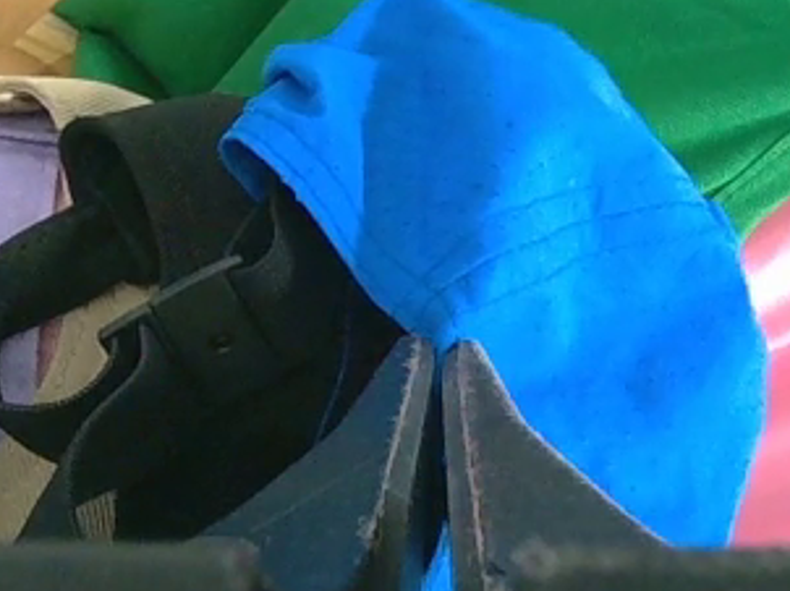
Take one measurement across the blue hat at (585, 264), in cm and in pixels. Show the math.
True size ≈ 10.0 cm
Edges: (319, 43), (763, 413)
Apparent size = √((763 - 319)² + (413 - 43)²) = 578 px
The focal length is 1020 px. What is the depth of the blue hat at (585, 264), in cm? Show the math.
Depth = focal length · true size / apparent size = 1020 · 10.0 / 578 = 17.6 cm
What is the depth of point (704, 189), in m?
0.387
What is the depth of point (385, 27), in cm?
18.9
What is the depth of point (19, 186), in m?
0.192
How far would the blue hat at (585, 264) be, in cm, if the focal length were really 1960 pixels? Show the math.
Depth = focal length · true size / apparent size = 1960 · 10.0 / 578 = 33.9 cm
